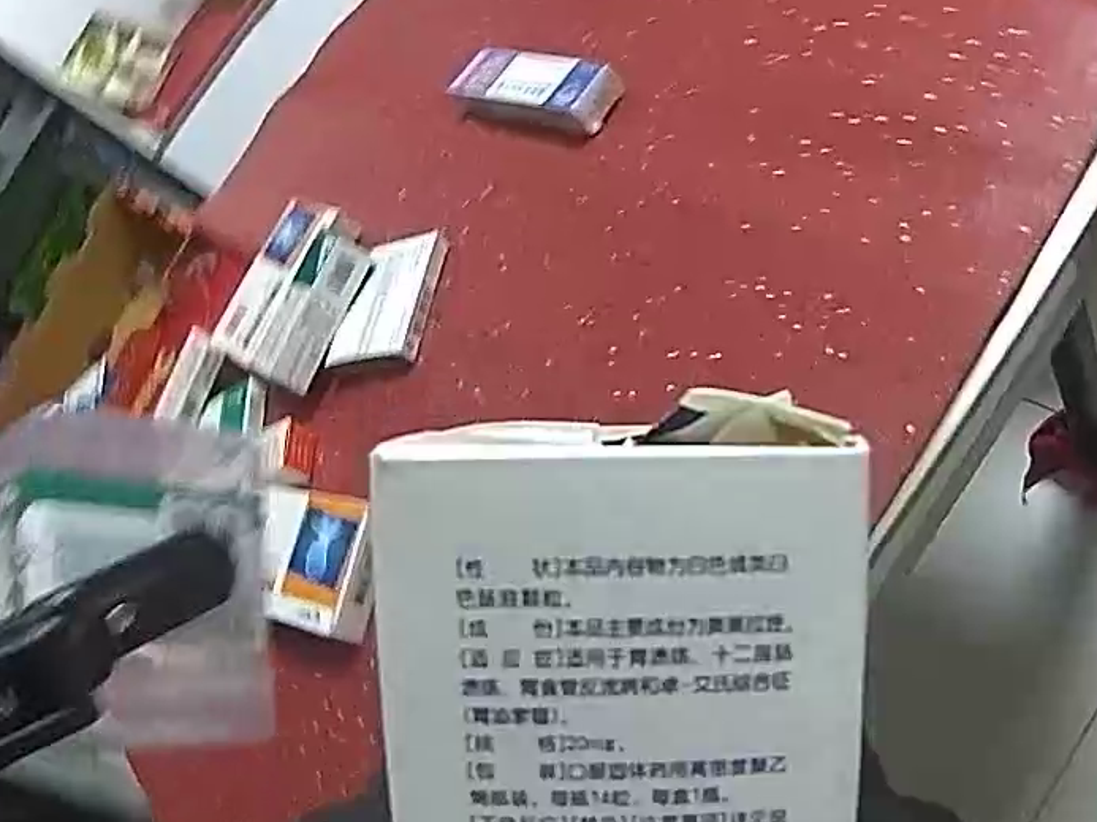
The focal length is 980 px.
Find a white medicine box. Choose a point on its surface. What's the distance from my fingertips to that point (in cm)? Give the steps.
Where the fingertips would meet: pixel (636, 735), depth ~ 12.9 cm
White medicine box: pixel (627, 672), depth ~ 9.0 cm
Forward = object depth - fingertip depth = 9.0 - 12.9 = -3.9 cm
Right of the fingertips ~ -0.1 cm
Down from the fingertips ~ -1.7 cm
Straight-line distance = sqrt(forward**2 + right**2 + down**2) = sqrt((-3.9)**2 + (-0.1)**2 + (-1.7)**2) = 4.3 cm
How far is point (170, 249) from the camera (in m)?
0.887
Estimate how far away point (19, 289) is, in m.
1.754
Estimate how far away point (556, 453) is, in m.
0.090
